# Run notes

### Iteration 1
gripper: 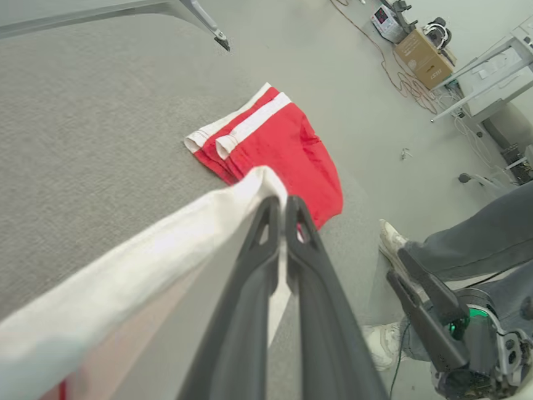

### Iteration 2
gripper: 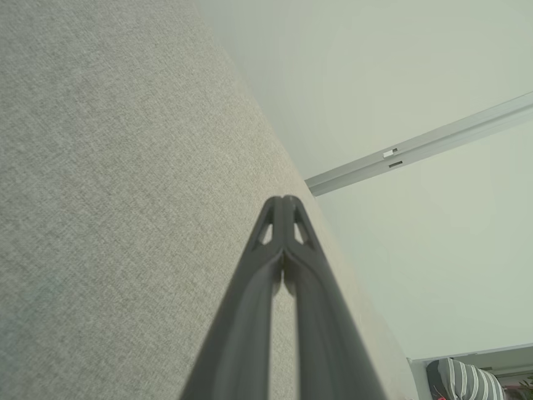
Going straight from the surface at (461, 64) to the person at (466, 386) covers 266.3 cm.
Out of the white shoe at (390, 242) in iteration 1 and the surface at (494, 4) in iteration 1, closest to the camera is the white shoe at (390, 242) in iteration 1.
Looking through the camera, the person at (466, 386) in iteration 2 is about 223.4 cm away.
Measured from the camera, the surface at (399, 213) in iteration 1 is 143.3 cm away.
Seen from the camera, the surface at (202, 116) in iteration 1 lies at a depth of 33.4 cm.
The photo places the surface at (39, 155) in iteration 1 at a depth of 22.6 cm.
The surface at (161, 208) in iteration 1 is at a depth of 25.2 cm.
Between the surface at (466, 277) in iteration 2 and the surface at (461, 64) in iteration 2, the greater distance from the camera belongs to the surface at (466, 277) in iteration 2.
